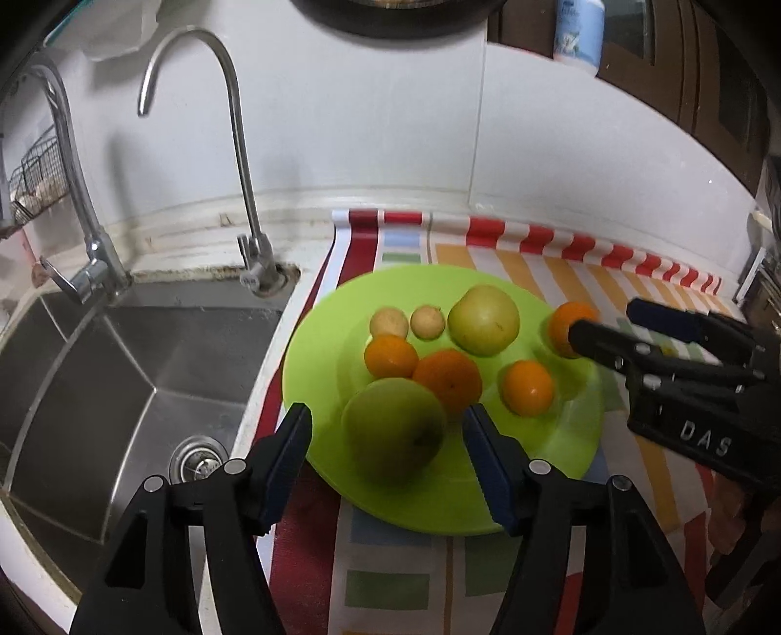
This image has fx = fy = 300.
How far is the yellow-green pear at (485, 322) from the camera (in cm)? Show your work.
Physical span ≈ 4.6 cm
Endpoints: (461, 298), (509, 346)
Apparent span = √((509 − 461)² + (346 − 298)²) = 68 px
Distance from the camera = focal length × physical span ÷ apparent span = 300 × 4.6 ÷ 68 = 20.3 cm
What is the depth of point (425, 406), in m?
0.125
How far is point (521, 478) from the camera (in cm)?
7.0
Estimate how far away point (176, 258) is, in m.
0.339
